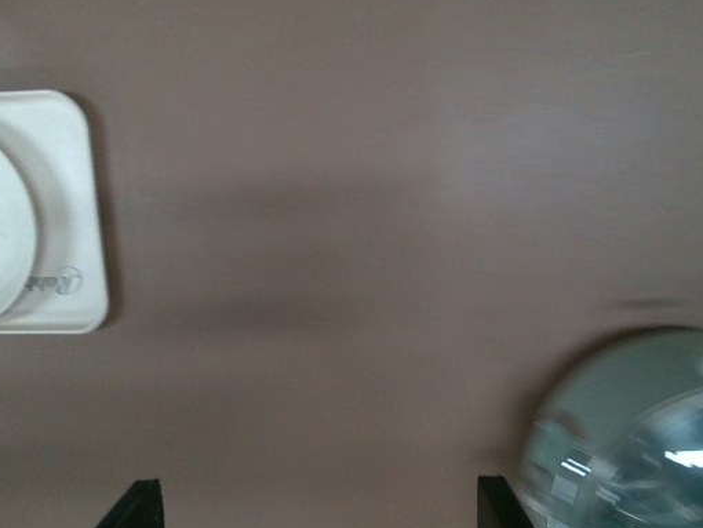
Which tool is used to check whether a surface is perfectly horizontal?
A spirit level.
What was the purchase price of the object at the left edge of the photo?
The photo cannot show that.
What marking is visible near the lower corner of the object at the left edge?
It bears a small dark logo with lettering beside a circular mark.
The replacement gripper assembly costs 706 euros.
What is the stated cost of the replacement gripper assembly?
The replacement gripper assembly costs 706 euros.
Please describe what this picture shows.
A brownish surface is seen with a white, rounded-corner object partly in view at the left, a shiny, glass-like round object at the lower right, and two dark gripper tips at the bottom edge.
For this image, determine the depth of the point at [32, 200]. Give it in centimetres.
roughly 49.7 cm
